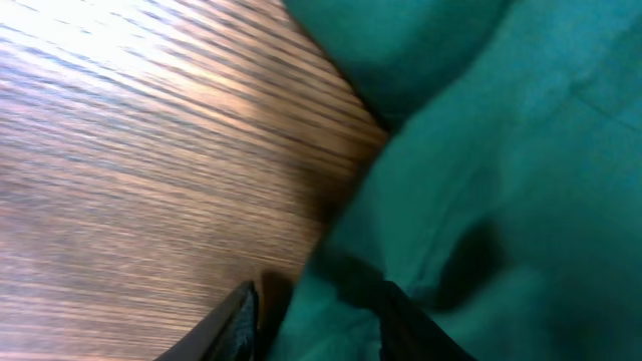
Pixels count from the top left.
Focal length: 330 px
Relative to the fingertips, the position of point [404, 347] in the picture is lower.
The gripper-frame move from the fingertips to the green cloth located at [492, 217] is 7 cm right, 1 cm up and 3 cm forward.
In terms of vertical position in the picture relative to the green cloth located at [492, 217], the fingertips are further down.
